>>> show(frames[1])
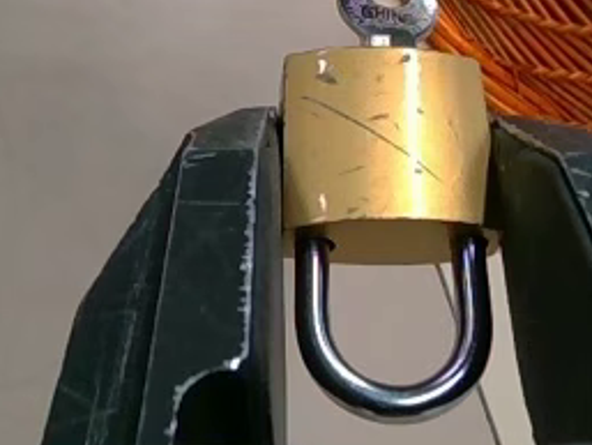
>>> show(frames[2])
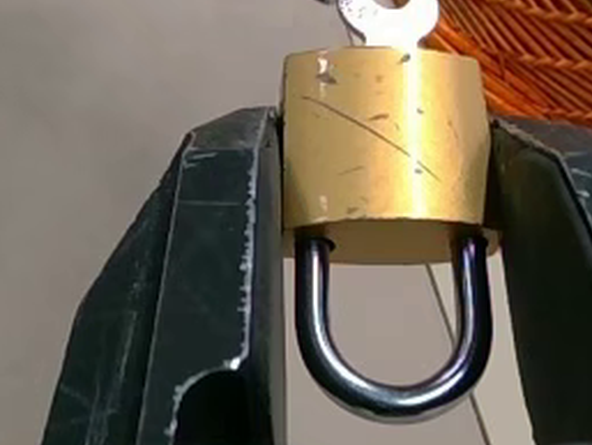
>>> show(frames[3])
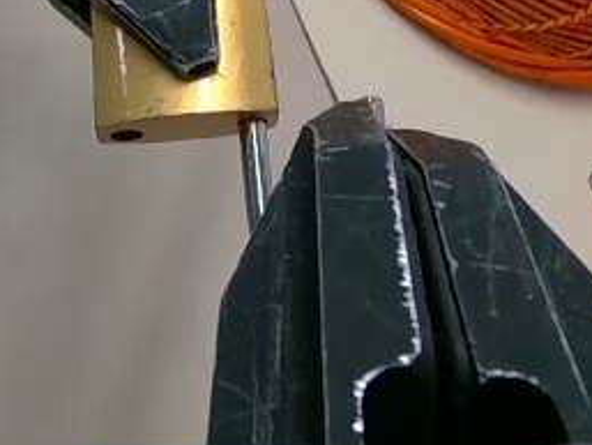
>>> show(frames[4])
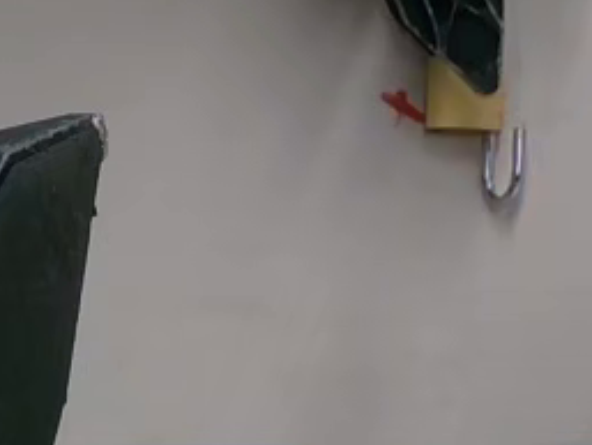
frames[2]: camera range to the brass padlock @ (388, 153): 9.7 cm
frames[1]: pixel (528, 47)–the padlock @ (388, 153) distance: 36.2 cm
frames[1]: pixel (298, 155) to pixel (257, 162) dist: 1.1 cm
